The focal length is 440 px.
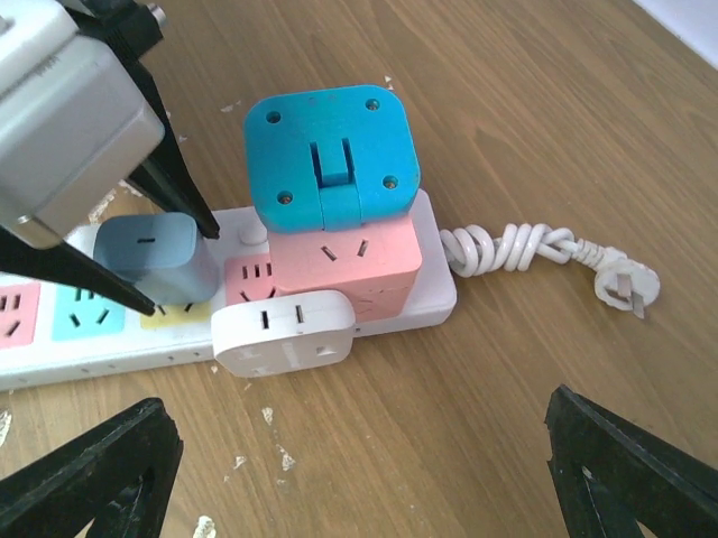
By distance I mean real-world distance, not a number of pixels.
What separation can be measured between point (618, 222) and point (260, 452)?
267 millimetres

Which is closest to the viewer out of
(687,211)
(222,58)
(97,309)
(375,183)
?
(375,183)

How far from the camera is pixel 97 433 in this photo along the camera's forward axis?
77 millimetres

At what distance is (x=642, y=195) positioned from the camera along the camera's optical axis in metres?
0.305

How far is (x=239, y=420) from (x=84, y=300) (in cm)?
9.8

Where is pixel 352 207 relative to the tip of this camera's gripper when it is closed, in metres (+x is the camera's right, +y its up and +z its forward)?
(-0.003, 0.057, 0.070)

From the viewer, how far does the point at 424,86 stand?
339mm

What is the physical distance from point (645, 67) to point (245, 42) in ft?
1.087

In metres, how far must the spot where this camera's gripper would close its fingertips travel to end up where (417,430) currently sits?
0.147

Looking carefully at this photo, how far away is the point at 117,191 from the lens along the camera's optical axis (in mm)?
283

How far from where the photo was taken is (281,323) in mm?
162

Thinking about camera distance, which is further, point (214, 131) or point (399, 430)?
point (214, 131)

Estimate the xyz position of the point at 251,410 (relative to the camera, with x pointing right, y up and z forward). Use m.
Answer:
(-0.057, -0.074, 0.230)

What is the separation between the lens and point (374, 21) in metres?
0.369

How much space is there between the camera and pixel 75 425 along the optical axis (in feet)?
0.727

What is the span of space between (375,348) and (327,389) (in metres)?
0.035

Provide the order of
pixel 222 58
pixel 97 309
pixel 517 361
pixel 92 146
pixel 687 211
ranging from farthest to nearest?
pixel 222 58
pixel 687 211
pixel 517 361
pixel 97 309
pixel 92 146

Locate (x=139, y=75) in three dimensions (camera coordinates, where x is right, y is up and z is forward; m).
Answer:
(-0.074, 0.066, 0.146)

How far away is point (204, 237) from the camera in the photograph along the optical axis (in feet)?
0.673

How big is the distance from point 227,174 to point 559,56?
288 mm

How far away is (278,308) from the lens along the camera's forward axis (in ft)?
0.539

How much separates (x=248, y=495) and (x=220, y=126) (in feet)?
0.784

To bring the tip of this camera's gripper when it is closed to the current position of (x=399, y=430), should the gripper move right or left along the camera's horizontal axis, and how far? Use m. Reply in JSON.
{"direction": "right", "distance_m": 0.020}

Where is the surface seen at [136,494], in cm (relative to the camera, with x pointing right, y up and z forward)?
(-4.3, -4.3, 8.3)

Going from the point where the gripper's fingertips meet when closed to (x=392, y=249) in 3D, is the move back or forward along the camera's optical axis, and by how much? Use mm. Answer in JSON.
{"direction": "forward", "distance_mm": 80}

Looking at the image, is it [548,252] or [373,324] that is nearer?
[373,324]
